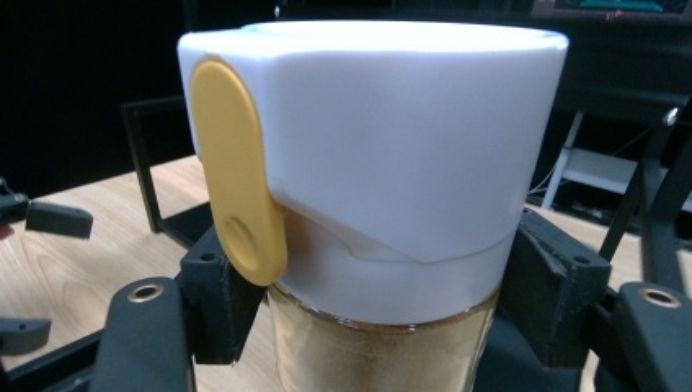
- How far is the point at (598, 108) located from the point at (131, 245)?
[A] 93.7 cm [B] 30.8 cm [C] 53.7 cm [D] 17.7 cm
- [B] 30.8 cm
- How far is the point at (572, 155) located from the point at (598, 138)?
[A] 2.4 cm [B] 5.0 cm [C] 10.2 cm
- [C] 10.2 cm
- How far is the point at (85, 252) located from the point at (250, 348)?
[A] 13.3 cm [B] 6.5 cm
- [A] 13.3 cm
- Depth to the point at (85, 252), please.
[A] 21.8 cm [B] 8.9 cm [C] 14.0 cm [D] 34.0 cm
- [A] 21.8 cm
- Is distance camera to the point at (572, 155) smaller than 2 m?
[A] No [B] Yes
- [B] Yes
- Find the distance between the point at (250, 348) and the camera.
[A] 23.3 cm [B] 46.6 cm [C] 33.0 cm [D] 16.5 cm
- [D] 16.5 cm
